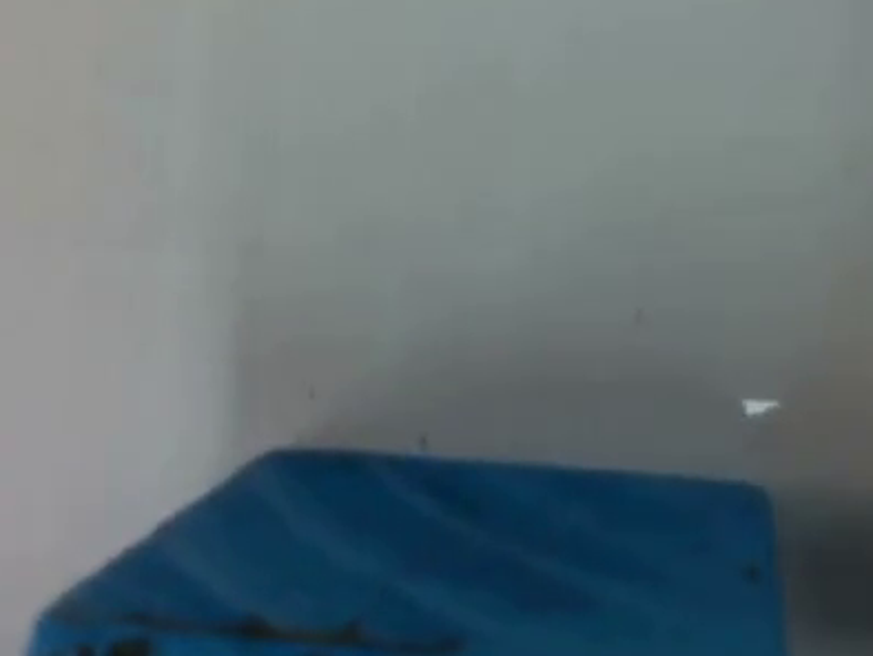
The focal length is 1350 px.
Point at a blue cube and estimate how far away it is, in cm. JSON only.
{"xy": [439, 597], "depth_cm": 9.7}
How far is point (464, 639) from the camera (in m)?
0.090
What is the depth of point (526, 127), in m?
0.137
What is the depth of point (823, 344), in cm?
13.4
